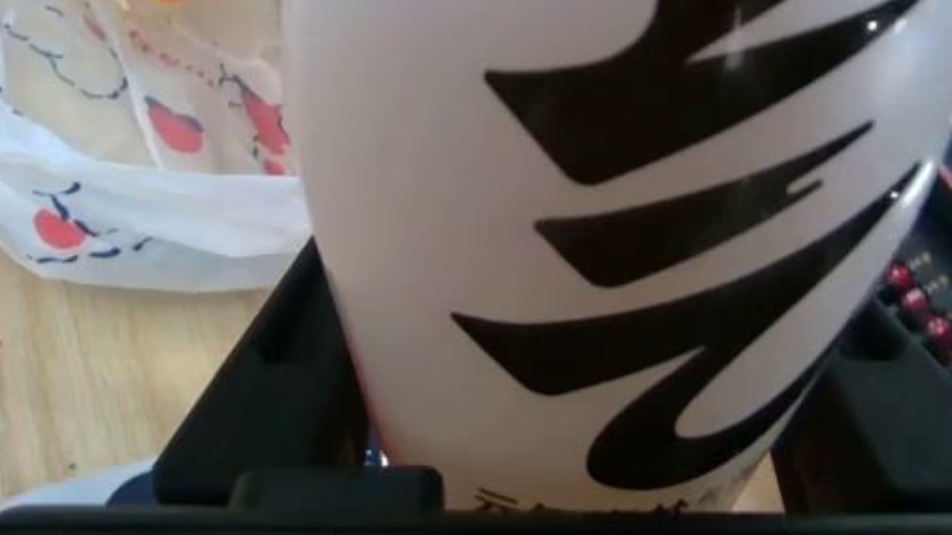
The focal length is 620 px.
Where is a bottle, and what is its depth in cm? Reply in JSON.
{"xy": [621, 172], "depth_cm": 5.3}
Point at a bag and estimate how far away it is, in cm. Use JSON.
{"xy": [102, 136], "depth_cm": 25.8}
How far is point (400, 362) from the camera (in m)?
0.070
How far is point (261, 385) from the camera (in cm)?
7.5
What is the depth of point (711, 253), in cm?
5.8
